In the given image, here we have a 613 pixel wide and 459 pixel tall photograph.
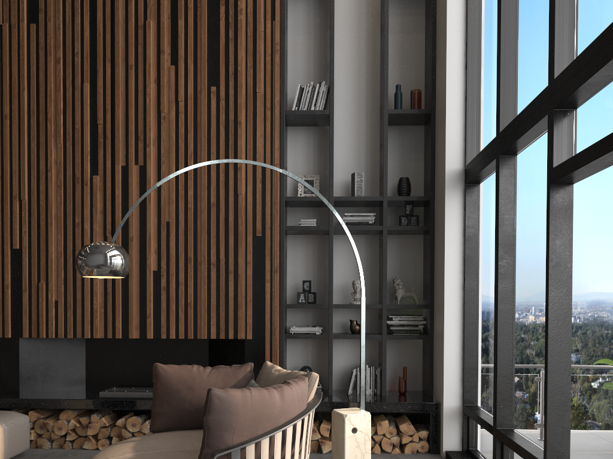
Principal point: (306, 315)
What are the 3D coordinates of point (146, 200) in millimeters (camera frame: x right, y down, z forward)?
(-1491, -1065, 4878)

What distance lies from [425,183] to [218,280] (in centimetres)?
224

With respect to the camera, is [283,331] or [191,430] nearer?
[191,430]

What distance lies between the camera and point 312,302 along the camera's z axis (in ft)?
16.9

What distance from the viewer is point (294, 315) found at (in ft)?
17.5

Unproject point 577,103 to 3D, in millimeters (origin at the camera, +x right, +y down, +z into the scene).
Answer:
(1387, -1082, 2684)

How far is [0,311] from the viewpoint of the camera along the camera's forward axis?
4926mm

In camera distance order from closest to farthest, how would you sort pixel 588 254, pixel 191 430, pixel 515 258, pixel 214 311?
pixel 515 258, pixel 191 430, pixel 214 311, pixel 588 254

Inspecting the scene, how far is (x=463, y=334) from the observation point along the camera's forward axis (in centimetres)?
453

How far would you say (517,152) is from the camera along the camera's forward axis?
3.55m

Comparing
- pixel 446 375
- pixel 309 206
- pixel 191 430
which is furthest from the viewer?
pixel 309 206

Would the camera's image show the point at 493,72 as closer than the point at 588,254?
Yes

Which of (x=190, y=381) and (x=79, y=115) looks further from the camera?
(x=79, y=115)

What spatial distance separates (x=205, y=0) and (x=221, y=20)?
0.75ft

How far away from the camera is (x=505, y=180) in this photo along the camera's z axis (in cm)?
362

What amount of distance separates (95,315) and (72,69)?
2312 mm

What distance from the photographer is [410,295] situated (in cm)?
513

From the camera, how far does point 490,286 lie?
4.12 m

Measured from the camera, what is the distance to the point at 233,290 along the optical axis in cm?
485

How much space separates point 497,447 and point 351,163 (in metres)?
3.08

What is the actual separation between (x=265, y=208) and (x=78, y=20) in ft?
8.06

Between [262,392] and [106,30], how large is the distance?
13.0 ft

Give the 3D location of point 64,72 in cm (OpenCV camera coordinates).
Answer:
(-226, -226, 488)
